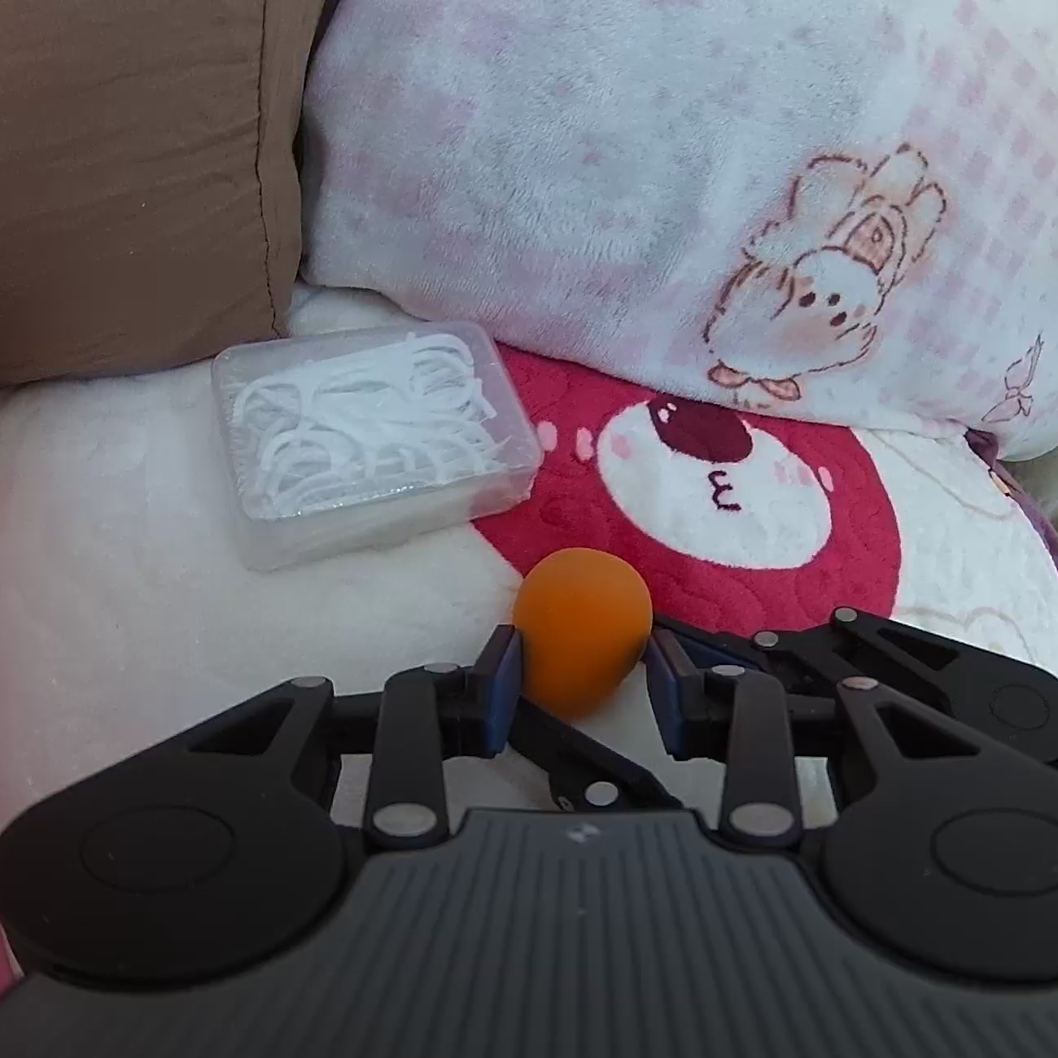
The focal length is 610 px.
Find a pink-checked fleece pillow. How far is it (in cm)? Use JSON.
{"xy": [736, 203], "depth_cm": 18.4}
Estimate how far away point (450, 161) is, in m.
0.157
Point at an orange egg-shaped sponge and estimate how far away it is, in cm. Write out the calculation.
Position in the image: (582, 642)
Edges: (516, 597), (635, 663)
Apparent size = sqrt((635 - 516)^2 + (663 - 597)^2) = 136 px
Real size ≈ 3.5 cm
Depth = focal length * real size / apparent size = 610 * 3.5 / 136 = 15.7 cm
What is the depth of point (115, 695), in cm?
11.5
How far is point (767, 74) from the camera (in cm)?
14.8
